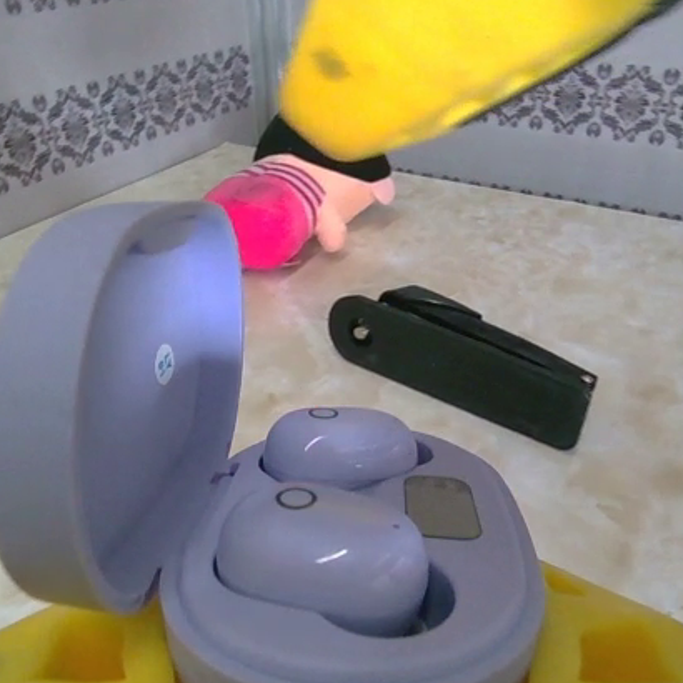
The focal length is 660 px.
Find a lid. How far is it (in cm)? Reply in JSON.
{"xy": [112, 392], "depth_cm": 7.4}
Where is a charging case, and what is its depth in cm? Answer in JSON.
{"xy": [112, 483], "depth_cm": 7.1}
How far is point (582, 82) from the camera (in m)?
0.64
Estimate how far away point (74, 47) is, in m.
0.58
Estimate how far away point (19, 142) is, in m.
0.56
